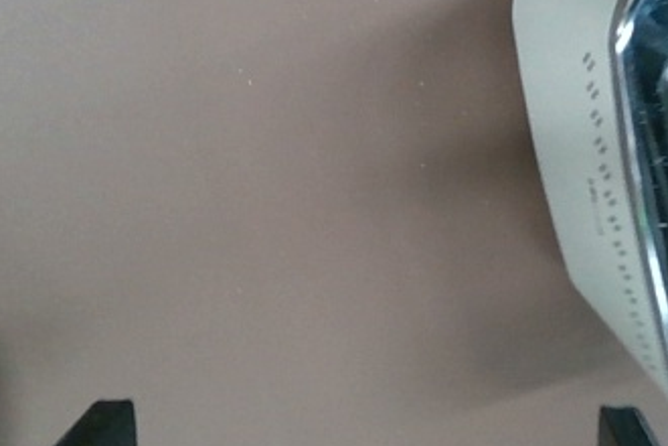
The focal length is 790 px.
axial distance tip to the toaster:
16.3 cm
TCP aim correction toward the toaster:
right by 10.4 cm and up by 8.8 cm
